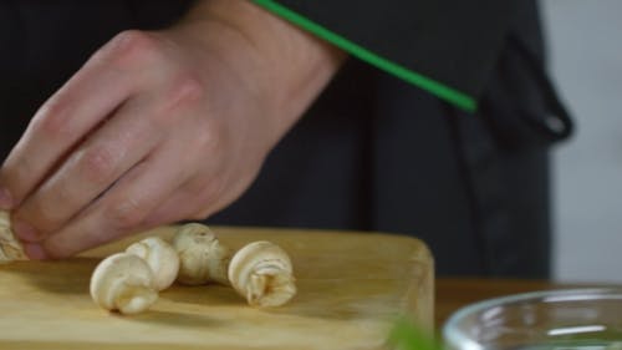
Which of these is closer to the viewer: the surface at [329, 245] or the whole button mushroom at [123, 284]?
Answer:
The whole button mushroom at [123, 284].
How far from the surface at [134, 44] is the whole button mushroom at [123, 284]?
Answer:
~144 millimetres.
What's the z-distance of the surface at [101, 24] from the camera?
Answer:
~1370 millimetres.
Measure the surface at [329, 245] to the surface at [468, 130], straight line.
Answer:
~297 millimetres.
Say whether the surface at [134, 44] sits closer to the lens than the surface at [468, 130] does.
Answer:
Yes.
